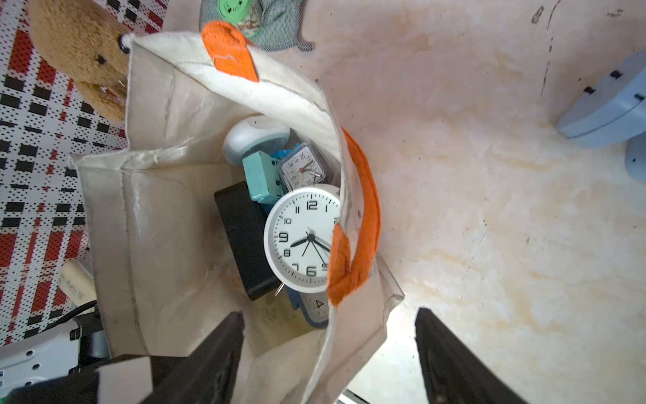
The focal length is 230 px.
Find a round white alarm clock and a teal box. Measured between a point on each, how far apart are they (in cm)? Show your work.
Round white alarm clock: at (300, 238), depth ≈ 24.5 cm
Teal box: at (260, 175), depth ≈ 31.0 cm
Difference across the image ≈ 9.4 cm
Depth difference = 31.0 − 24.5 = 6.5 cm
Distance = √(difference across the image² + depth difference²) = √(9.4² + 6.5²) = 11.4 cm
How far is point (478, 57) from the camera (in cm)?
31.9
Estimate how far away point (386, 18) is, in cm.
36.6
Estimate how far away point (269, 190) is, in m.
0.307
